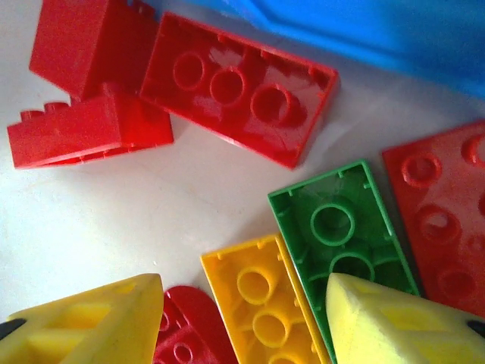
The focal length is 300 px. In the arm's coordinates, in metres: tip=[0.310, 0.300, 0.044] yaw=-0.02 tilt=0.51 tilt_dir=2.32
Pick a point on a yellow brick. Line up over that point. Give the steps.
Yellow brick: pixel (258, 303)
Going straight down, the gripper lands at: (255, 276)
Error right in the image ≈ 0.001 m
Error up in the image ≈ -0.009 m
Image right, in the arm's axes = (cos(yaw), sin(yaw)) = (cos(-0.02), sin(-0.02)) = (1.000, -0.020)
Image up, in the arm's axes = (-sin(yaw), cos(yaw)) = (0.020, 1.000)
Move = error right × image right + error up × image up = 0.001 × (1.000, -0.020) + (-0.009) × (0.020, 1.000) = (0.001, -0.009) m
Target = tip + move = (0.310, 0.300) + (0.001, -0.009) = (0.311, 0.291) m
Distance to move = √(0.001² + (-0.009)²) = 0.009 m
Lined up before the move (within 0.02 m)? 0.009 < 0.02, so yes
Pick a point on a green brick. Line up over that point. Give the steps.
Green brick: pixel (341, 228)
Going straight down, the gripper lands at: (255, 276)
Error right in the image ≈ 0.027 m
Error up in the image ≈ 0.019 m
Image right, in the arm's axes = (cos(yaw), sin(yaw)) = (cos(-0.02), sin(-0.02)) = (1.000, -0.020)
Image up, in the arm's axes = (-sin(yaw), cos(yaw)) = (0.020, 1.000)
Move = error right × image right + error up × image up = 0.027 × (1.000, -0.020) + 0.019 × (0.020, 1.000) = (0.027, 0.018) m
Target = tip + move = (0.310, 0.300) + (0.027, 0.018) = (0.337, 0.318) m
Distance to move = √(0.027² + 0.018²) = 0.032 m
Lined up before the move (within 0.02 m)? 0.032 ≥ 0.02, so no
